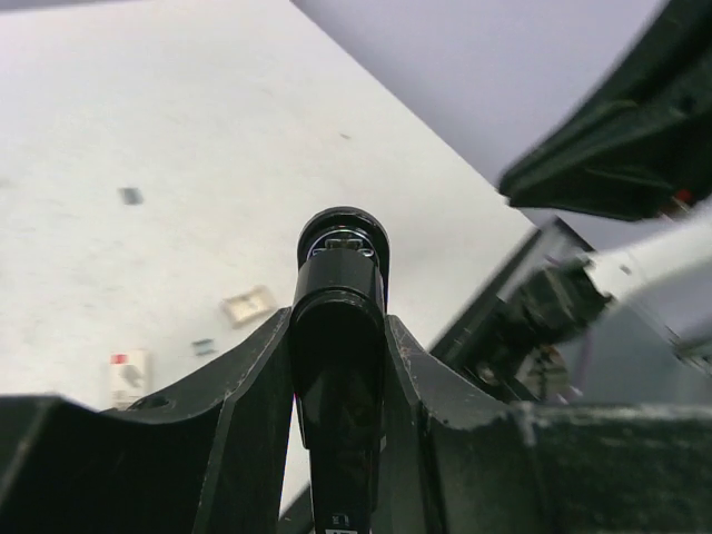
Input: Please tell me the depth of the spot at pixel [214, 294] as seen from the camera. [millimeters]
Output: 471 millimeters
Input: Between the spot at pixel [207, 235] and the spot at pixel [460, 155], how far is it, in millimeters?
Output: 526 millimeters
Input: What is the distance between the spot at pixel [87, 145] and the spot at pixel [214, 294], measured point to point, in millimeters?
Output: 239 millimeters
